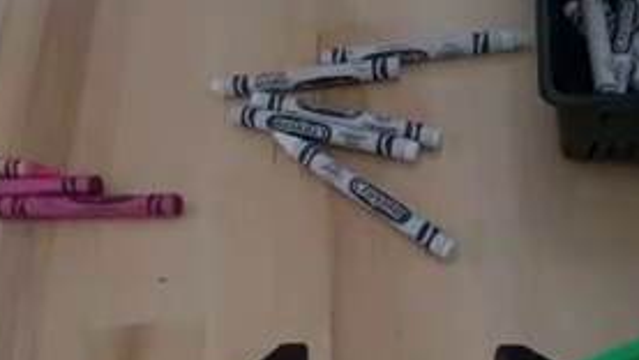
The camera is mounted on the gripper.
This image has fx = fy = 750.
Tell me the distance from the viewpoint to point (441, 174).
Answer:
29.5 cm
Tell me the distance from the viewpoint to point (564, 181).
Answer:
28.4 cm
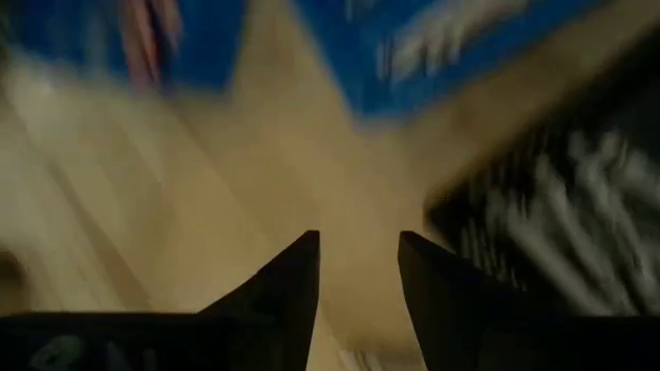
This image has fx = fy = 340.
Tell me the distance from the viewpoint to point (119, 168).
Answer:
28.2 cm
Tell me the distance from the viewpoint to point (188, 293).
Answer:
24.6 cm
